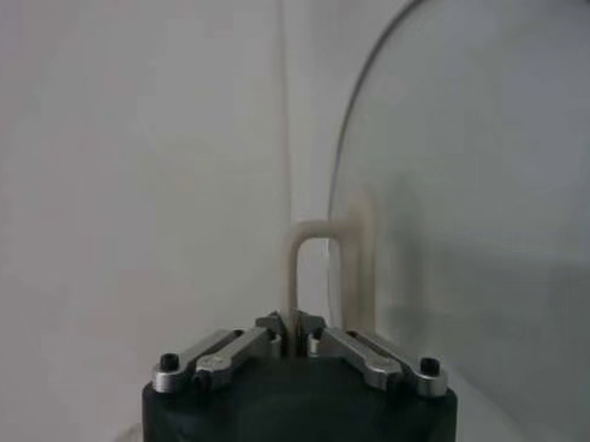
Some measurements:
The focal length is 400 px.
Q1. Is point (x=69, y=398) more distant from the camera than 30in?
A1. No.

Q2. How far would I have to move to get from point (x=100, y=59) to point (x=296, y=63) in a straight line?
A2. roughly 10.3in

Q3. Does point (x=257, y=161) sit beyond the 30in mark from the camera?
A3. No.

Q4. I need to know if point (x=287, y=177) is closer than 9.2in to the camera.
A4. No.

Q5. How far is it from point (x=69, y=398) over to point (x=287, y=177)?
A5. Roughly 17.1in in a straight line.

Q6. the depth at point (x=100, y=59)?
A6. 19.9in.

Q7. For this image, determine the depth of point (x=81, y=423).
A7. The camera is 21.1in from point (x=81, y=423).

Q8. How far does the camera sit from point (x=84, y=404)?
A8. 21.1in.

